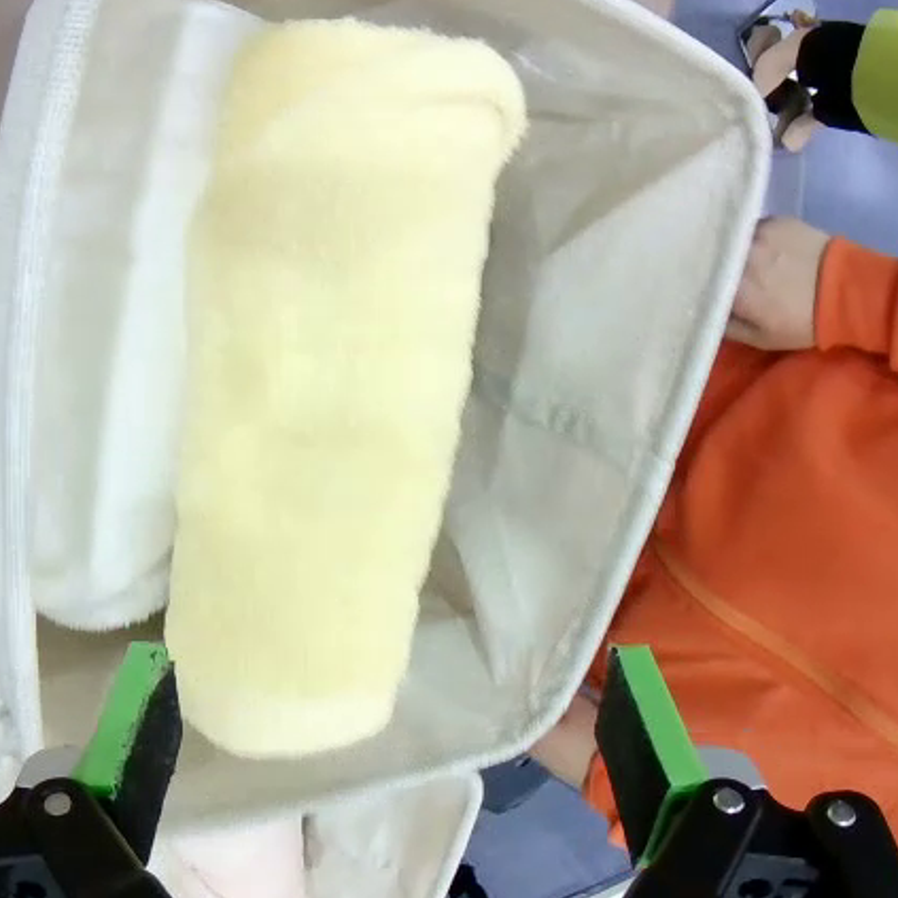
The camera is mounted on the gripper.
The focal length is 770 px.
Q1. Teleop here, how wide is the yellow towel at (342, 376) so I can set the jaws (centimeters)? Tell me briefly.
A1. The estimated width of the yellow towel at (342, 376) is 7.3 centimeters.

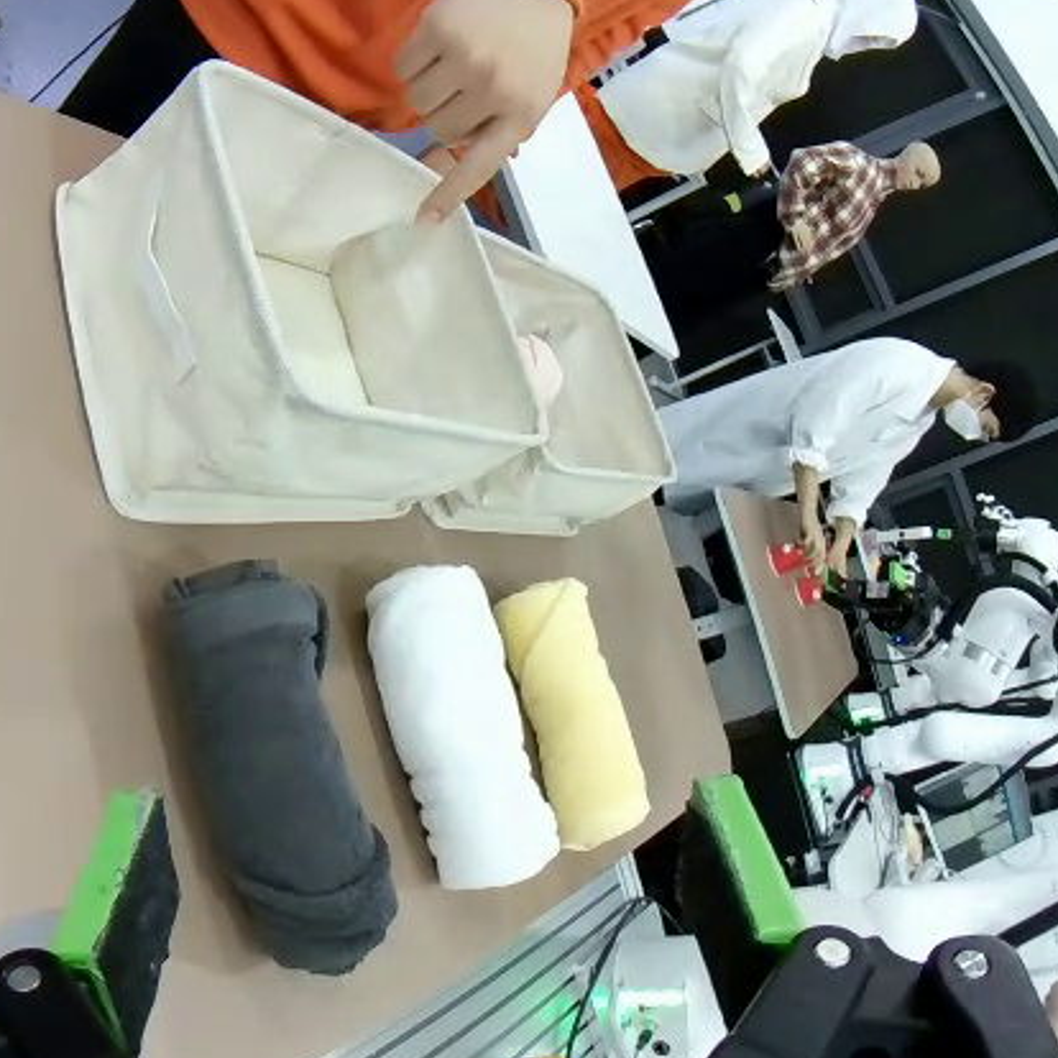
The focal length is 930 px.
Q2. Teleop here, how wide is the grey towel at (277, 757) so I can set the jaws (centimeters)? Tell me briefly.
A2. The estimated width of the grey towel at (277, 757) is 7.8 centimeters.

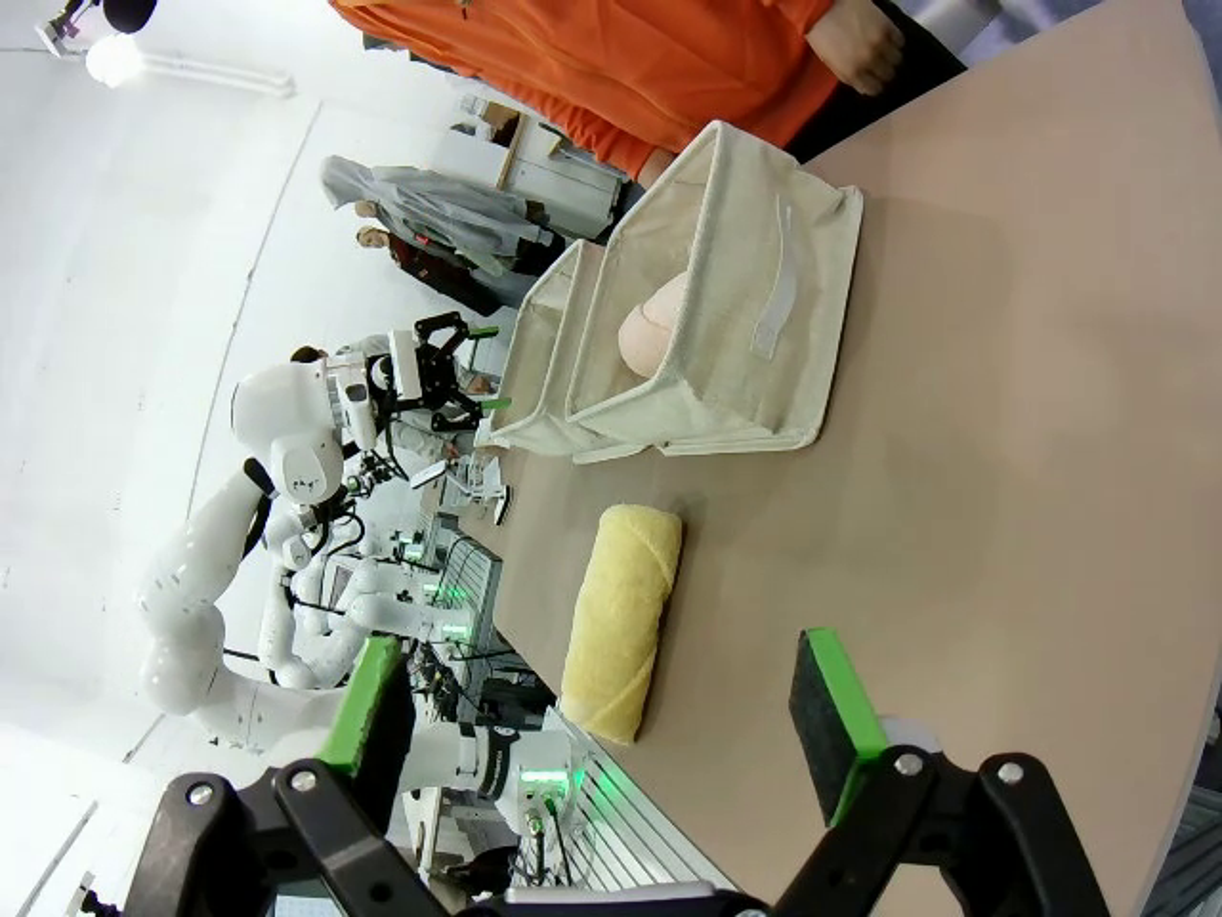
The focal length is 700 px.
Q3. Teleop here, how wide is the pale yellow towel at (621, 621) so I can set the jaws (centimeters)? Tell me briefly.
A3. The estimated width of the pale yellow towel at (621, 621) is 8.0 centimeters.

